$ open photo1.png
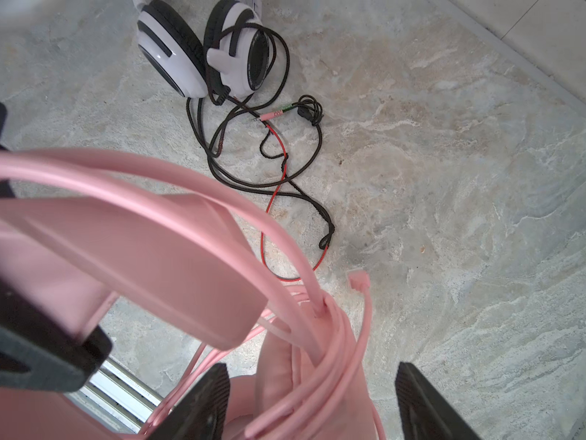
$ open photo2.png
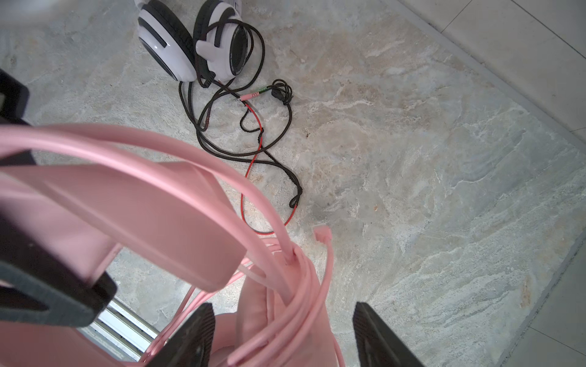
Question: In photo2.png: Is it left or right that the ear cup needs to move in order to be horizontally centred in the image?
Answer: right

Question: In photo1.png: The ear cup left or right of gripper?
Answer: left

